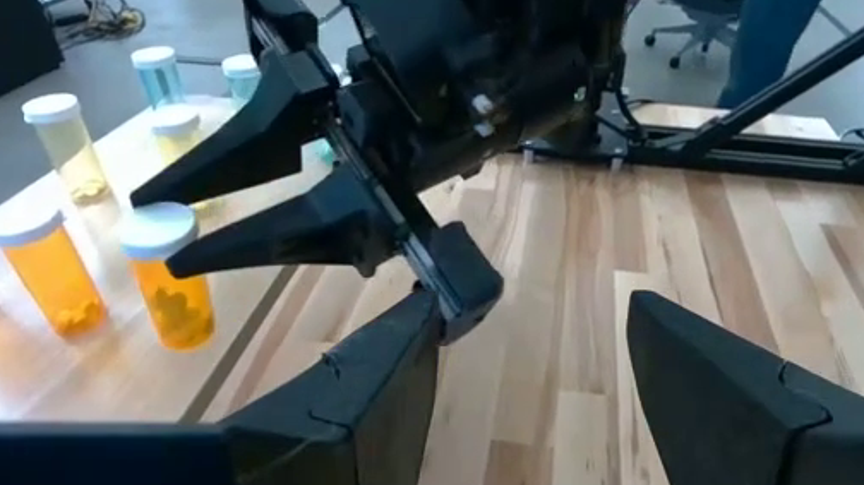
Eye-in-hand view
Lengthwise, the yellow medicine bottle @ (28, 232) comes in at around 6.2 centimeters.
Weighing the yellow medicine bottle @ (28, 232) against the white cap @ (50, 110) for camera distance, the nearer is the yellow medicine bottle.
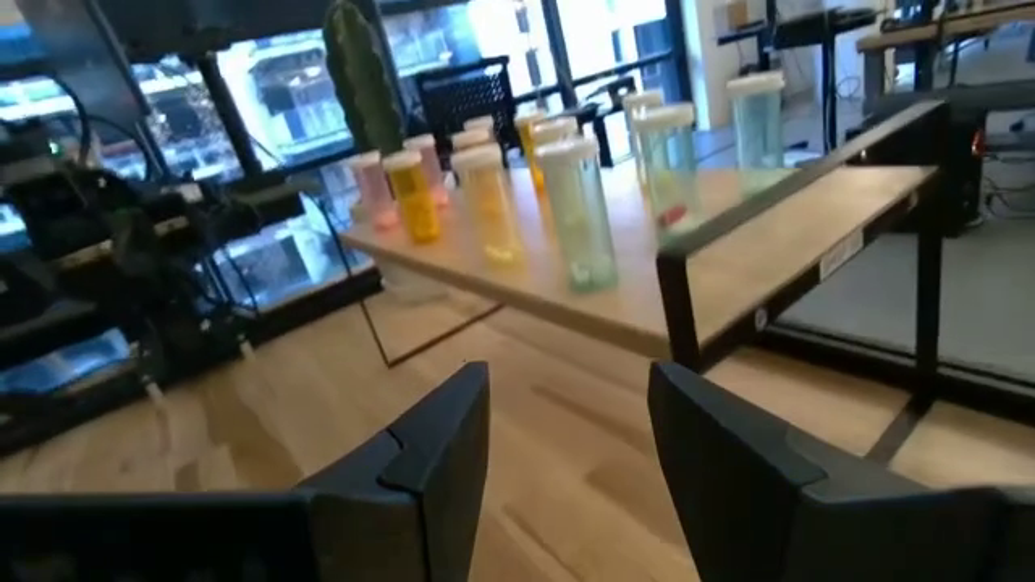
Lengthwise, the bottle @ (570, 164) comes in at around 6.4 centimeters.
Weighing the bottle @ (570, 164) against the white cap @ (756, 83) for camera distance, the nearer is the bottle.
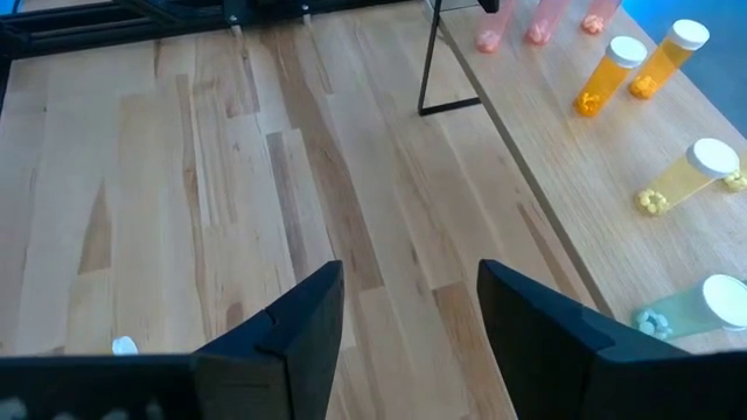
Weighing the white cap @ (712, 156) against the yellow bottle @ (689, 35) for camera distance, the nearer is the white cap.
